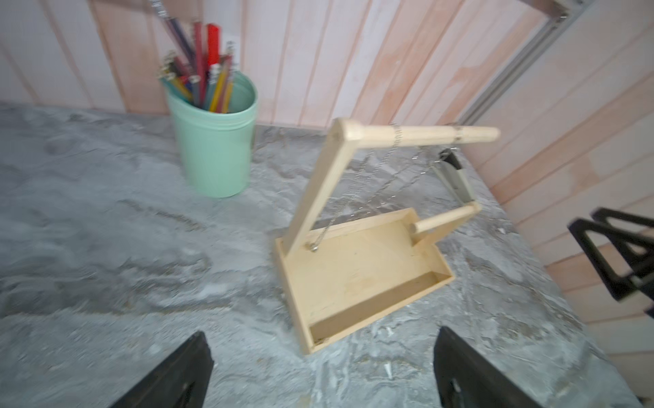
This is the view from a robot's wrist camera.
- For the green pencil cup at <214, 136>, give the up-or-down offset from the gripper's boresight in the wrist image.
- 3.5 cm up
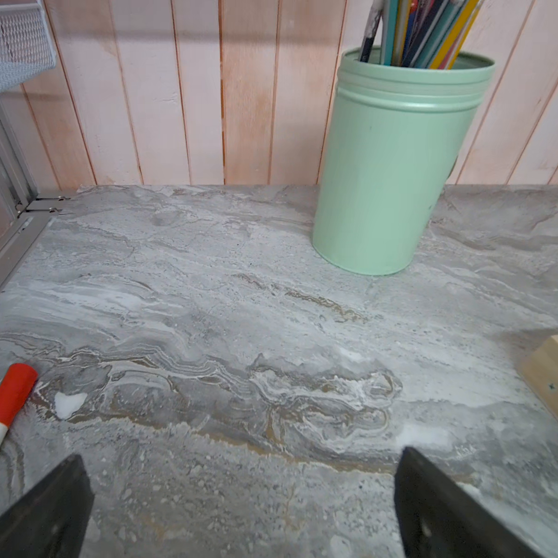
- For the mint-green cup at <403, 111>, give the up-or-down offset from the gripper's boresight in the wrist image.
- 9.1 cm up
